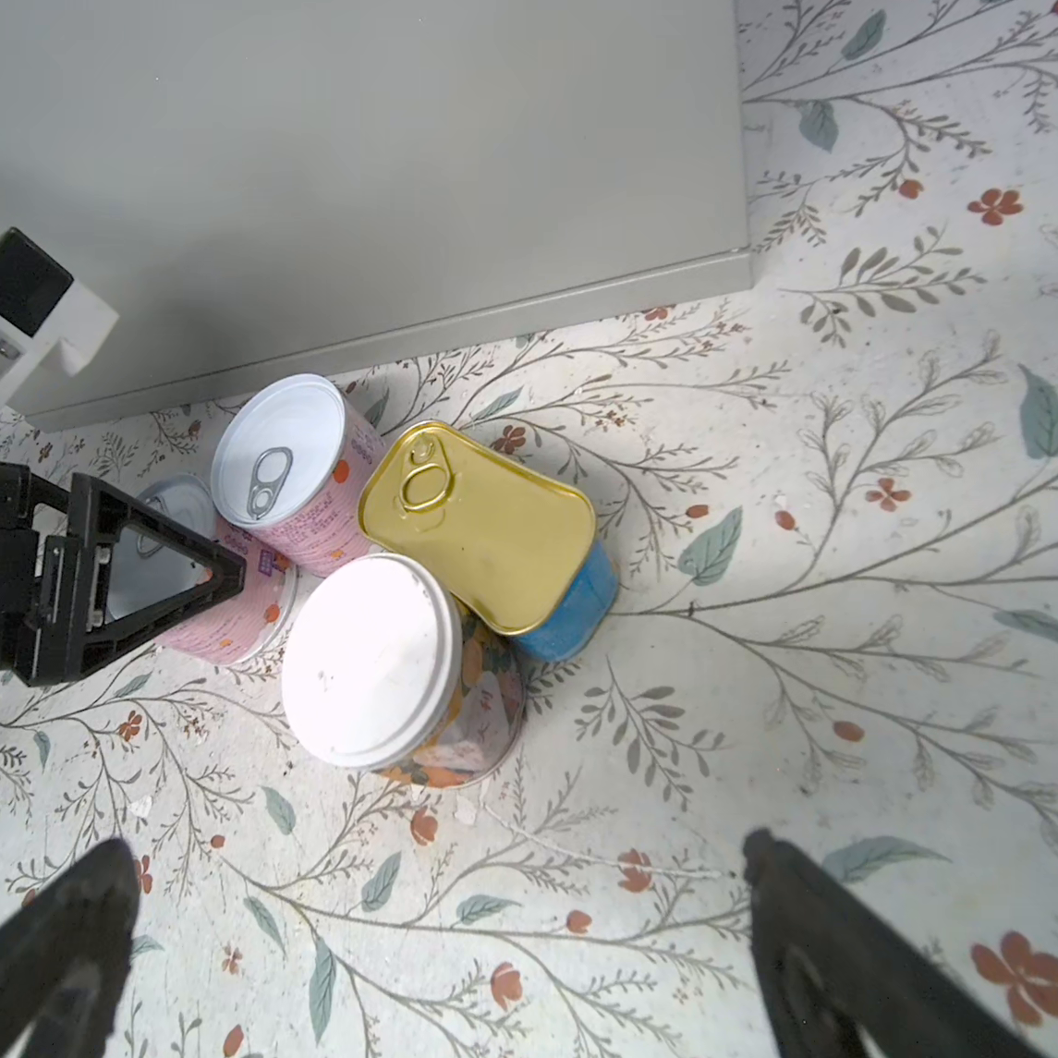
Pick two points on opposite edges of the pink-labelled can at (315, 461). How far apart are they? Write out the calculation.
Real size ~ 6.6 cm
Edges: (264, 541), (352, 407)
Apparent size = sqrt((352 - 264)**2 + (541 - 407)**2) = 160 px
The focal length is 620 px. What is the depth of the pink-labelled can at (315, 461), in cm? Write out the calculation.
Depth = focal length * real size / apparent size = 620 * 6.6 / 160 = 25.6 cm
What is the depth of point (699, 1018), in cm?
18.5
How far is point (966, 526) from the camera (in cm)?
20.5
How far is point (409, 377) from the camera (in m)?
0.354
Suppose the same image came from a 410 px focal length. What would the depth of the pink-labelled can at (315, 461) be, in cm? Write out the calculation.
Depth = focal length * real size / apparent size = 410 * 6.6 / 160 = 16.9 cm
